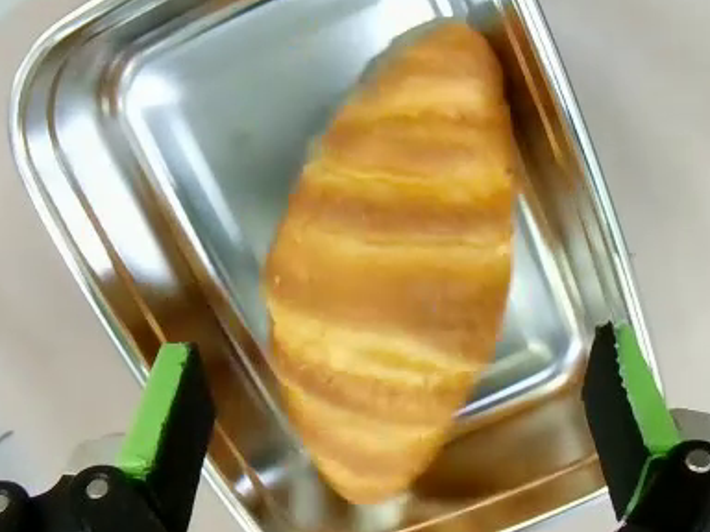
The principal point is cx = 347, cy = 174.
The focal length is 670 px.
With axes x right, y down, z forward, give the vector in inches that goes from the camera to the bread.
(0.5, 0.8, 6.5)
